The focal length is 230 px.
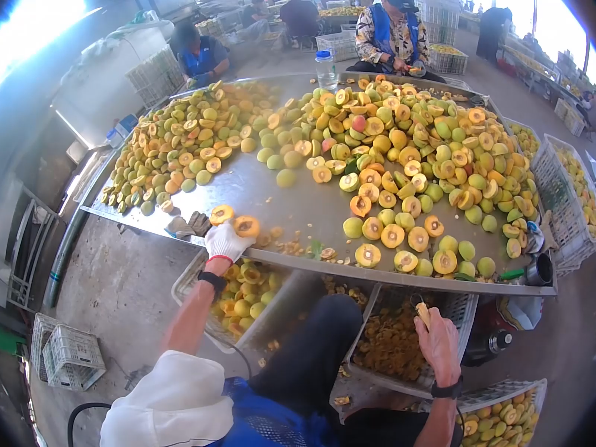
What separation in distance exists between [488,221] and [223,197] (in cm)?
90.1

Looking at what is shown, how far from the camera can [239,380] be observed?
1.580 ft

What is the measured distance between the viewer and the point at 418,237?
0.546 m

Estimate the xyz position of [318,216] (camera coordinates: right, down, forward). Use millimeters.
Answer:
(60, -20, 666)

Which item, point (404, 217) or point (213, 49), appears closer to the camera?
point (404, 217)

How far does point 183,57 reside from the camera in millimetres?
1457

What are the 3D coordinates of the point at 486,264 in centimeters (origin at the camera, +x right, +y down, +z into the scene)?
(54.6, 11.6, 48.5)

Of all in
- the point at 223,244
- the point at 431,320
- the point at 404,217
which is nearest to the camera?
the point at 431,320

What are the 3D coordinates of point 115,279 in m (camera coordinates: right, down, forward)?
(-1.237, 0.378, 1.151)

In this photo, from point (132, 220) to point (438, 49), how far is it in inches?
152.01

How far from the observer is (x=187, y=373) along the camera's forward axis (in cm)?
25.8

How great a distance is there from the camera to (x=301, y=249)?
2.000ft

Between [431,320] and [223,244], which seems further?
[223,244]

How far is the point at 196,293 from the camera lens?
42.1cm

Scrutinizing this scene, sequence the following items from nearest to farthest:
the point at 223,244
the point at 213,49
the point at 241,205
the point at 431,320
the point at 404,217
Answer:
the point at 431,320, the point at 223,244, the point at 404,217, the point at 241,205, the point at 213,49

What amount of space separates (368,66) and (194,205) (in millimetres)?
1312

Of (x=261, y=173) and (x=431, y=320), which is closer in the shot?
(x=431, y=320)

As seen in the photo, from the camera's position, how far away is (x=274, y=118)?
0.870 m

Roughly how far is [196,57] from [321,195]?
1.692 metres

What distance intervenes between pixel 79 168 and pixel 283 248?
4190 mm

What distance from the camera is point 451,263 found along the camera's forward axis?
48.7cm

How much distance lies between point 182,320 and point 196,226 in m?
0.385

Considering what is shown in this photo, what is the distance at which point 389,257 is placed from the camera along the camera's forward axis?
0.537 m
